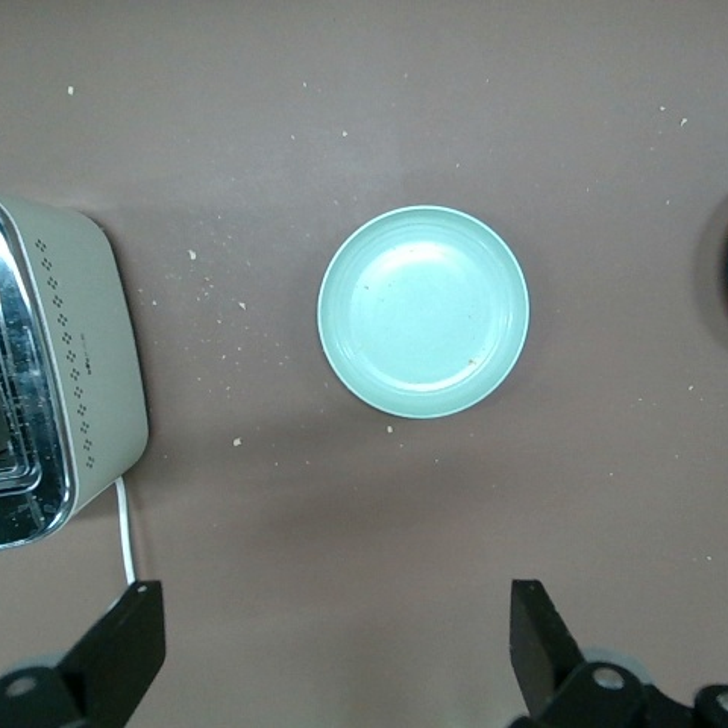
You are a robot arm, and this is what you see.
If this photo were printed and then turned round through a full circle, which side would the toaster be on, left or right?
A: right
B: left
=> B
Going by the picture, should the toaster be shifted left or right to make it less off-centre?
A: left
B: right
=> B
